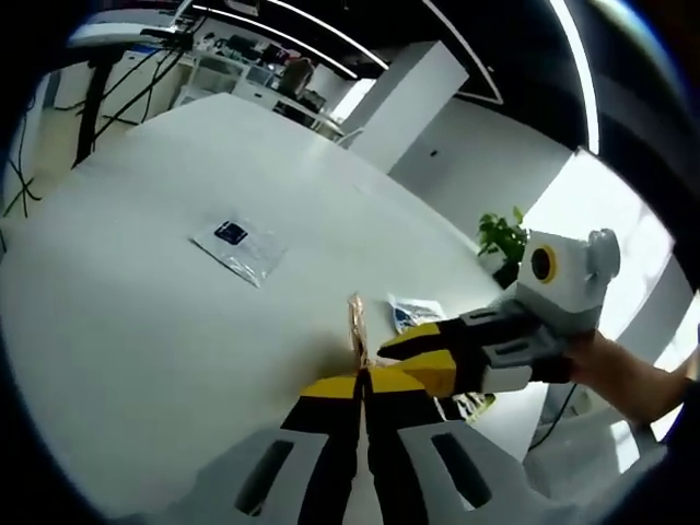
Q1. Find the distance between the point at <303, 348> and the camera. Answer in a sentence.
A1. The distance between the lens and the point at <303, 348> is 0.136 m.

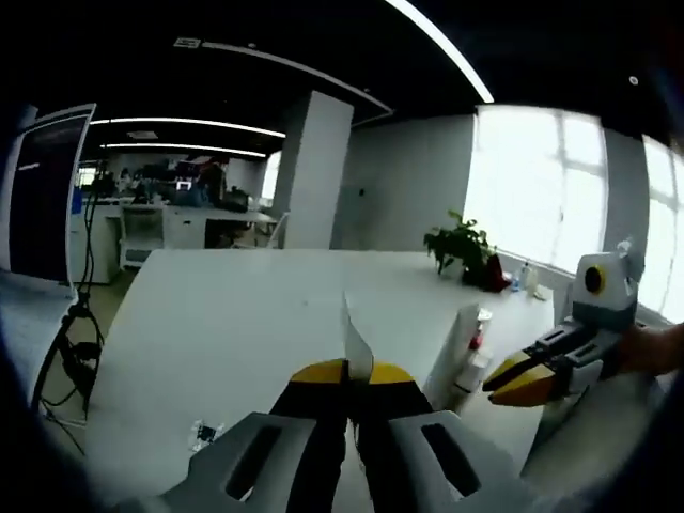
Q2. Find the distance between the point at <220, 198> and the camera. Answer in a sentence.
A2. The distance between the lens and the point at <220, 198> is 3.134 m.

